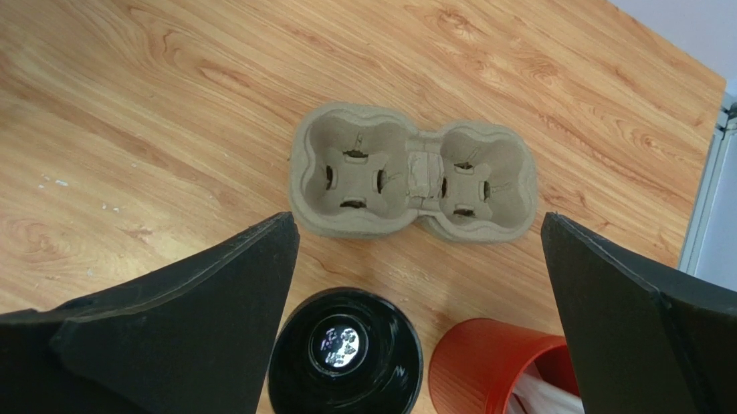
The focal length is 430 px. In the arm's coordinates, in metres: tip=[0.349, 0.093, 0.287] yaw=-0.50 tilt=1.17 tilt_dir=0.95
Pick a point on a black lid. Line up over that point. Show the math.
Black lid: at (316, 374)
Going straight down, the gripper lands at: (342, 264)
Offset right in the image ≈ -0.024 m
Offset up in the image ≈ -0.073 m
Image right, in the arm's axes = (cos(yaw), sin(yaw)) = (cos(-0.50), sin(-0.50)) = (0.878, -0.479)
Image up, in the arm's axes = (-sin(yaw), cos(yaw)) = (0.479, 0.878)
Move = offset right × image right + offset up × image up = -0.024 × (0.878, -0.479) + (-0.073) × (0.479, 0.878) = (-0.056, -0.053) m
Goal = tip + move = (0.349, 0.093) + (-0.056, -0.053) = (0.293, 0.040) m
Distance to move = √((-0.056)² + (-0.053)²) = 0.077 m
Already lined up (within 0.02 m)? 0.077 ≥ 0.02, so no
